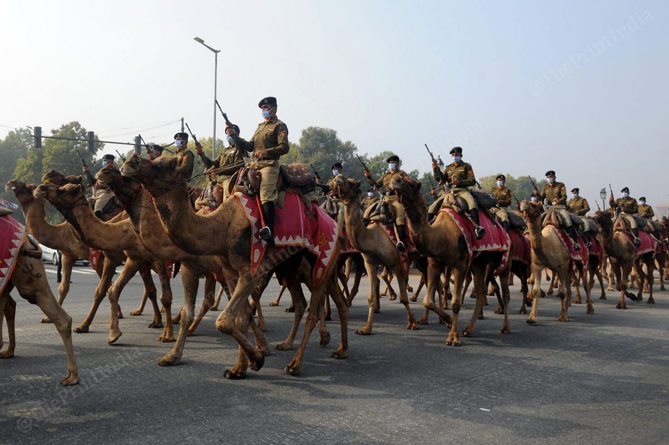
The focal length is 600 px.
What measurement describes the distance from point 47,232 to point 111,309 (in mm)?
2002

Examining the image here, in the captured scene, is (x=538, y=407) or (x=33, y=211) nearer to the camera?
(x=538, y=407)

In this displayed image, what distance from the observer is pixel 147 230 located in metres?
8.13

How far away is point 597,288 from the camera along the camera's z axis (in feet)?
75.9

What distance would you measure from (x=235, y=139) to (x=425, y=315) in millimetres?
5878

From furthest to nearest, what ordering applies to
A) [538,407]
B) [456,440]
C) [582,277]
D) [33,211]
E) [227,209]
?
[582,277]
[33,211]
[227,209]
[538,407]
[456,440]

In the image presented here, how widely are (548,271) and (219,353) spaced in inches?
991

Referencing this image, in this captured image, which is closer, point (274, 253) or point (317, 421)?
point (317, 421)

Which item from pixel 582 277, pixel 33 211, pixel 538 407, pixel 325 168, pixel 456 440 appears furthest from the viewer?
pixel 325 168

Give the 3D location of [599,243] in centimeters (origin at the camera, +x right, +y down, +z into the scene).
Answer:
(804, 65, 1805)

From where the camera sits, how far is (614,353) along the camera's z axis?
9344 mm

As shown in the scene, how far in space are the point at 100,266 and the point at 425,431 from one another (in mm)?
8873

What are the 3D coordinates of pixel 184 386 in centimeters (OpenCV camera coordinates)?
(-175, 191, 694)

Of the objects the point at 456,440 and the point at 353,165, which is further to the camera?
the point at 353,165

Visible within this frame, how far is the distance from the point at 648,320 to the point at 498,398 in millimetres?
8132

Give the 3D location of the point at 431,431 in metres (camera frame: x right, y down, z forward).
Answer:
(0.89, 1.94, 5.50)

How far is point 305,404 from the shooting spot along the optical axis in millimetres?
6348

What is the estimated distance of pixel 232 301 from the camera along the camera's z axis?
7020mm

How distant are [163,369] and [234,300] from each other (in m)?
1.60

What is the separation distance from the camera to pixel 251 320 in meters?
8.36

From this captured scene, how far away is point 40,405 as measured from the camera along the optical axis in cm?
613

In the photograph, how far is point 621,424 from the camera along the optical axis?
19.2 feet

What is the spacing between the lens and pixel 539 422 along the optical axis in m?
5.84
